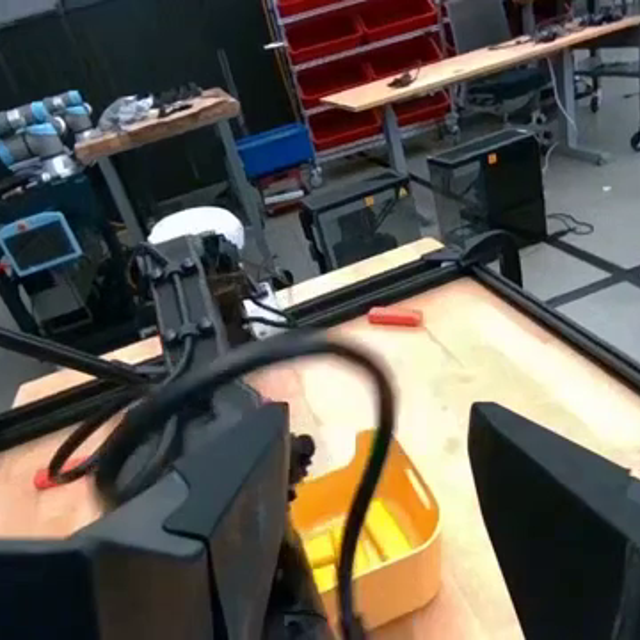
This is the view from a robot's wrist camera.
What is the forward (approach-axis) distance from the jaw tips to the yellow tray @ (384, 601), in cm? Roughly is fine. 21 centimeters.
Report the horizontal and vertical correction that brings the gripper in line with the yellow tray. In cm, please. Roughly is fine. 3 centimeters to the right, then 27 centimeters down.
